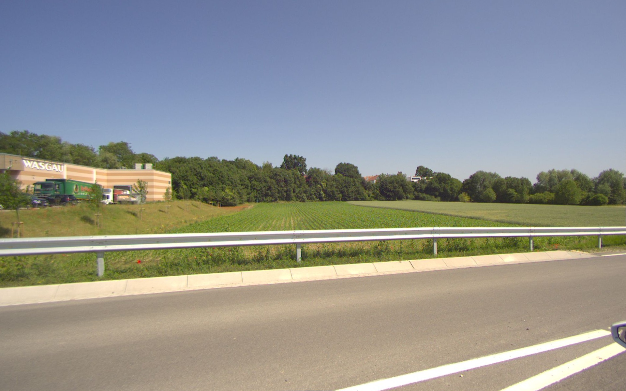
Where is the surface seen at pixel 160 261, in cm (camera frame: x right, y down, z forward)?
(-1046, 412, 2171)

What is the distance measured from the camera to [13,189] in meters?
22.7

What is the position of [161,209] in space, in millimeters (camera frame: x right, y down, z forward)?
(-25468, 1911, 52998)

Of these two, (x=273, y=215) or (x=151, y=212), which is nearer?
(x=151, y=212)

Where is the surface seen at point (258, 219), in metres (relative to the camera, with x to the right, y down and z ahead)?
(-9.68, 3.47, 54.58)

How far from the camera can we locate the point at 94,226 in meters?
32.6

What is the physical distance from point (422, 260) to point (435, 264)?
0.31m

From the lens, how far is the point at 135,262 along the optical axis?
21055 millimetres

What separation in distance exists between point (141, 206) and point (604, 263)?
54.5 m

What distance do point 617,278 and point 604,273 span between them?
411mm

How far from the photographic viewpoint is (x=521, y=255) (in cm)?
917

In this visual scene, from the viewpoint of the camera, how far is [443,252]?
9092 millimetres

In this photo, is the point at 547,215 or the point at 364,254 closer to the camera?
the point at 364,254

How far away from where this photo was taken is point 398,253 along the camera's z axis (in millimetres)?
8476

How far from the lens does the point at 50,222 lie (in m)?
28.8

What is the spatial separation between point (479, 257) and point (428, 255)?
130 cm

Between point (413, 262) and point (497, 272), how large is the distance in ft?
5.81

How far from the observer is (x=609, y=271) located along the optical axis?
6993 mm

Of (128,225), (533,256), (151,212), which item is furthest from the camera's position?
(151,212)

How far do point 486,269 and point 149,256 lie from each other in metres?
22.4

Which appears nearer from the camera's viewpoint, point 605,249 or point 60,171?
point 605,249

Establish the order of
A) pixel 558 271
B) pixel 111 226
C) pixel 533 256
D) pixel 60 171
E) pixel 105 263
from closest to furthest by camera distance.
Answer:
pixel 558 271 → pixel 533 256 → pixel 105 263 → pixel 111 226 → pixel 60 171

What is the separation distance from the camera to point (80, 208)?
3521 cm
